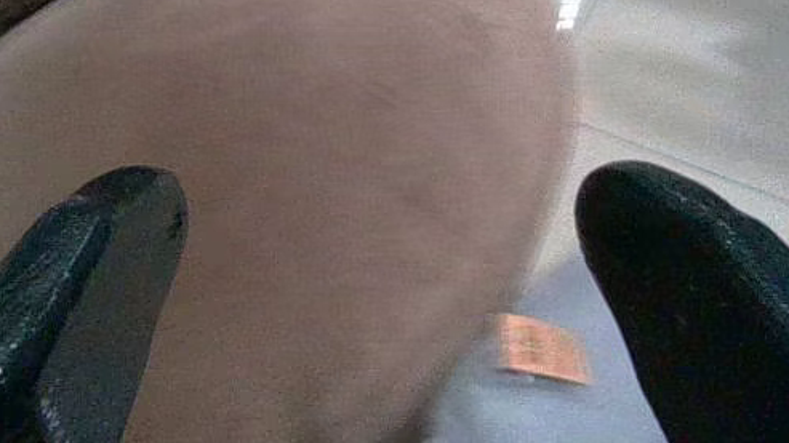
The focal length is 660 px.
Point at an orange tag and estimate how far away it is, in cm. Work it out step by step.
Location: (538, 346)
Endpoints: (497, 340), (585, 357)
Apparent span = sqrt((585 - 497)**2 + (357 - 340)**2) = 90 px
Physical span ~ 5.9 cm
Distance = focal length * physical span / apparent span = 660 * 5.9 / 90 = 43.3 cm
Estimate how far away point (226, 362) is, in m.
0.40
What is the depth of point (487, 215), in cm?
48.1
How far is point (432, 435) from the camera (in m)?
0.38
